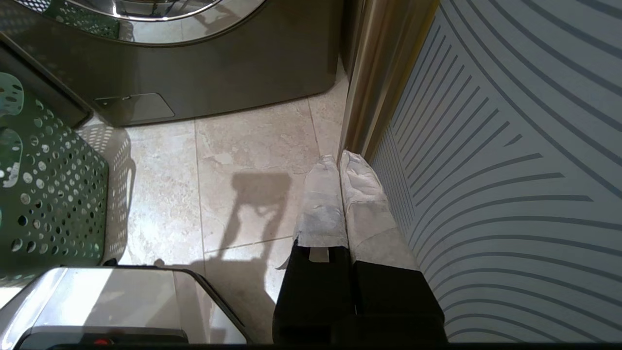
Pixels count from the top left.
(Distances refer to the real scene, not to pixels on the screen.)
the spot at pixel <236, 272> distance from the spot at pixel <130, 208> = 35.0 cm.
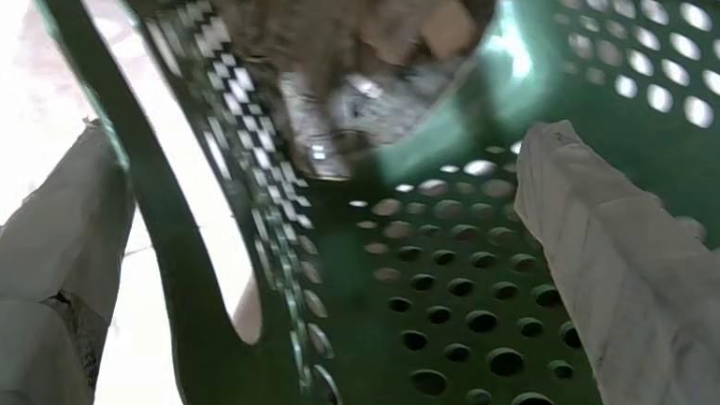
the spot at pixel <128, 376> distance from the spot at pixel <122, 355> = 2.9 cm.
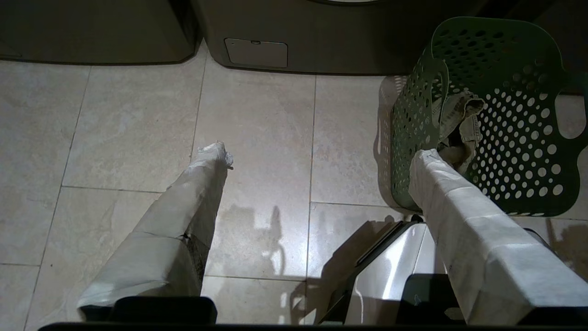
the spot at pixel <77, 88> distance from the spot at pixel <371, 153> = 93.6 cm.
